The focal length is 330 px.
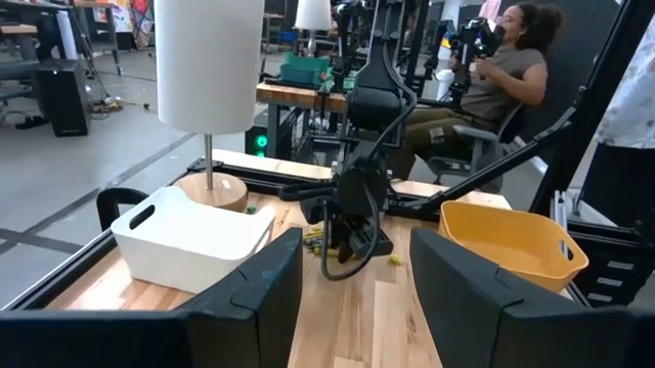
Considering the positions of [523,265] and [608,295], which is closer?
[523,265]

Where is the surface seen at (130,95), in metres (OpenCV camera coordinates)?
(-2.548, -1.168, 4.206)

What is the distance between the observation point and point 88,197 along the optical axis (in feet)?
7.10

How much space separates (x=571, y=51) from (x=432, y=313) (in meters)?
3.78

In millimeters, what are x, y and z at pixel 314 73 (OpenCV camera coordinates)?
(-84, -635, 1850)

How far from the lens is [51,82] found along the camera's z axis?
9.173ft

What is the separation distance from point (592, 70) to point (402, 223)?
409 mm

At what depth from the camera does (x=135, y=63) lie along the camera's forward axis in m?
5.50

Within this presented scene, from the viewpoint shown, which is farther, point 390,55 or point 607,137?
point 607,137

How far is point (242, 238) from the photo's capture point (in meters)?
0.52

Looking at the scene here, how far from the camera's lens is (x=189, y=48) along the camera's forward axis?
1.525ft

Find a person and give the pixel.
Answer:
(503, 71)

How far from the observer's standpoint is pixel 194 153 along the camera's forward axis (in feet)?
9.72

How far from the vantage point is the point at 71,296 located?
1.394 ft

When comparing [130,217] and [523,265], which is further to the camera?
[523,265]

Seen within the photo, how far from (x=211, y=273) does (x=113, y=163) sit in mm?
2752

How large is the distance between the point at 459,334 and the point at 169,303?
0.45 m

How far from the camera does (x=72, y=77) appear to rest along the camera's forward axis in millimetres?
2826
